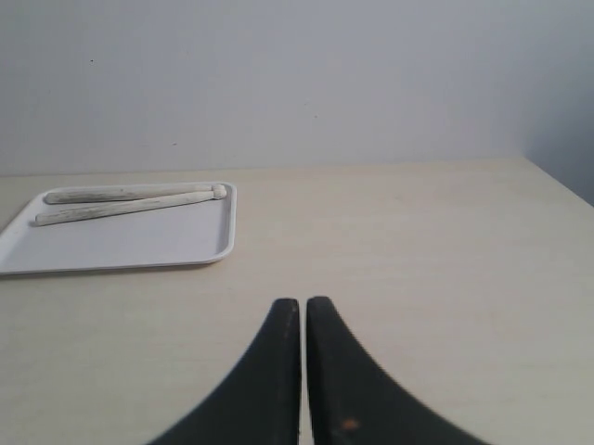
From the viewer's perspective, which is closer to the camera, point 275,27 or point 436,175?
point 275,27

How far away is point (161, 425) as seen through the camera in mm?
318

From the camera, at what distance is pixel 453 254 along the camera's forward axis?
1.631 ft

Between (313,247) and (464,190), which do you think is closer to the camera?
(313,247)

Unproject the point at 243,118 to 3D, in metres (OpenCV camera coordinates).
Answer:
(-0.075, -0.127, 0.663)

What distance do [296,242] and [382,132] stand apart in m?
0.26

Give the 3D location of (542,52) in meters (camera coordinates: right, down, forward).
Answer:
(0.337, -0.209, 0.629)

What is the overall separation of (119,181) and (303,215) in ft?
0.95

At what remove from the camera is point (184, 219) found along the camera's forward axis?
56.6cm

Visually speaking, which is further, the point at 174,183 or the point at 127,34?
the point at 174,183

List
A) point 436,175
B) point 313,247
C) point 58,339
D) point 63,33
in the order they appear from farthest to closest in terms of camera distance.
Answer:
point 436,175 > point 63,33 > point 313,247 > point 58,339

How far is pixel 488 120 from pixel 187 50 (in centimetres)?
44.1

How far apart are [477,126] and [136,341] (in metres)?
0.55

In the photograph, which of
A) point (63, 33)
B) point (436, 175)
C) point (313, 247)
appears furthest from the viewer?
point (436, 175)

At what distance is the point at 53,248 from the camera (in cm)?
51.2

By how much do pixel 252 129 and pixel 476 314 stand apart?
403 millimetres

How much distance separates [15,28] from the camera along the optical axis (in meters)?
0.59

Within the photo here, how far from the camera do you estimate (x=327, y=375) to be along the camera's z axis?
0.264ft

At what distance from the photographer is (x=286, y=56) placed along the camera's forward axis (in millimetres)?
617

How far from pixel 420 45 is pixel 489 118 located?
0.16 metres

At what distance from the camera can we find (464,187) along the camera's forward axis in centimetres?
64.1

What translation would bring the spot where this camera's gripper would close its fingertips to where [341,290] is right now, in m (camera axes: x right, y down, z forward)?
(0.043, 0.049, 0.324)

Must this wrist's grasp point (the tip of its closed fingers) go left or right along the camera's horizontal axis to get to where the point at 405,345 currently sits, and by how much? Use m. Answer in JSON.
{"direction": "right", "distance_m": 0.089}

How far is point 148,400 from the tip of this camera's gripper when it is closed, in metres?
0.26

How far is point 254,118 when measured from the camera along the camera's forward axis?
2.176ft

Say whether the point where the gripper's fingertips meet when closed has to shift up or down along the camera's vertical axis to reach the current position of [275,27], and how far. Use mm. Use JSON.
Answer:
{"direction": "up", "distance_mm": 265}

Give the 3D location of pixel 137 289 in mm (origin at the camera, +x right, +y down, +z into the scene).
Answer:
(-154, 82, 449)
